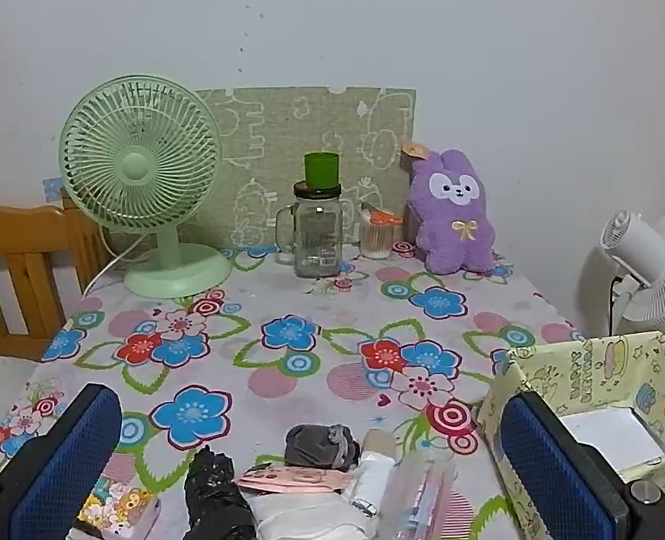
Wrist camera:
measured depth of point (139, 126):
49.9cm.
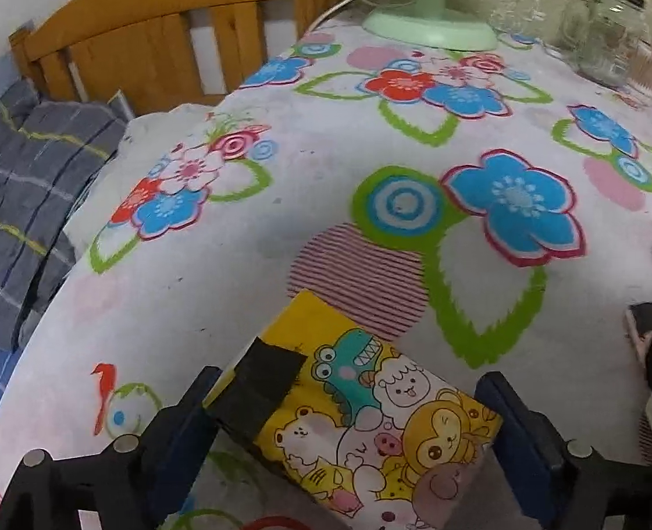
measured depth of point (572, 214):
16.4cm.
